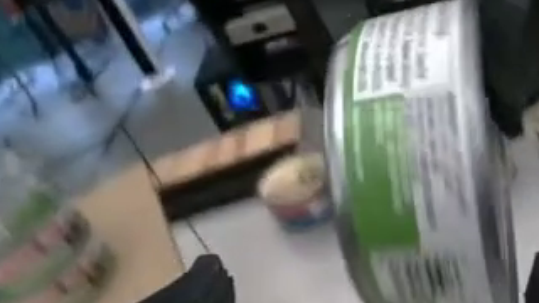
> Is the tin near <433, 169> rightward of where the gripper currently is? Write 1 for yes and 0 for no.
1
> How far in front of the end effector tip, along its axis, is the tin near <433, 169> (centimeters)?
1.5 cm
